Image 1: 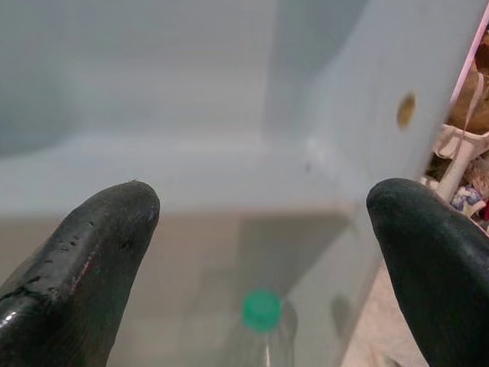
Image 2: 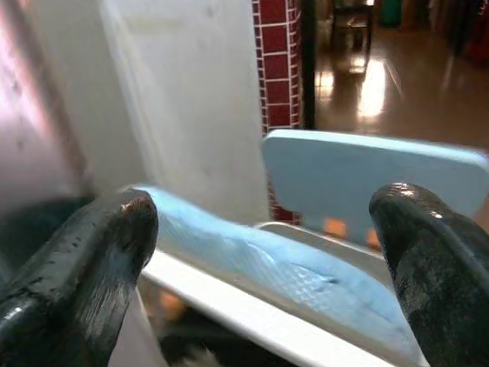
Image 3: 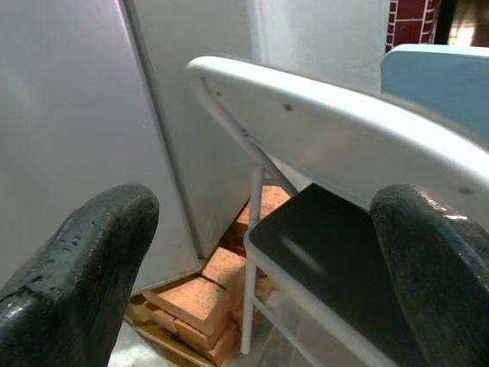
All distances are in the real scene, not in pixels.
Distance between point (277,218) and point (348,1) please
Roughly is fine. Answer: 19 inches
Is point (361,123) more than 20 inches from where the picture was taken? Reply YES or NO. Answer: NO
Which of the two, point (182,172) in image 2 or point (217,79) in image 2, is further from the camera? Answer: point (182,172) in image 2
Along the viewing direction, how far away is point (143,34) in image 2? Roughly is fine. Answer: 29 inches
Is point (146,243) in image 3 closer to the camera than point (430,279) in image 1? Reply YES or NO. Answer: NO
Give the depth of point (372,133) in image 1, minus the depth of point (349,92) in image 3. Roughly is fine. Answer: -3 inches
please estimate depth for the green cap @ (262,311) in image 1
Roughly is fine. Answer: 11 inches
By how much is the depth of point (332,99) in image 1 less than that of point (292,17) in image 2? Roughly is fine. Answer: 17 inches
